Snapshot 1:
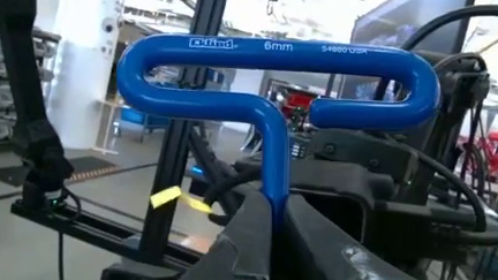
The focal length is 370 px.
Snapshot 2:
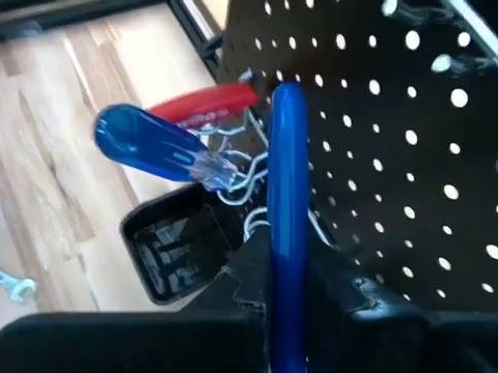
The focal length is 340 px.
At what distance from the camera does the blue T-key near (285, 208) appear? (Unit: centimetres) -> 8.9 cm
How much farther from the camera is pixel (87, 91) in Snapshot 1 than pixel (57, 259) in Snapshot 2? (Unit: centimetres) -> 355.1 cm
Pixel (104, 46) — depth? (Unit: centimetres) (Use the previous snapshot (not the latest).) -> 397.0 cm
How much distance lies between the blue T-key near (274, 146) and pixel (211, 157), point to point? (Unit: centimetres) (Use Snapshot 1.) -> 46.8 cm
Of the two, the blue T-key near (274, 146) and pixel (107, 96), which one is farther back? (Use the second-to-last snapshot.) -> pixel (107, 96)
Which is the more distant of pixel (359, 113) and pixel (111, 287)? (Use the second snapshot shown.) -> pixel (111, 287)
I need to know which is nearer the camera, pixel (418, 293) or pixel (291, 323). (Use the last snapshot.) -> pixel (291, 323)
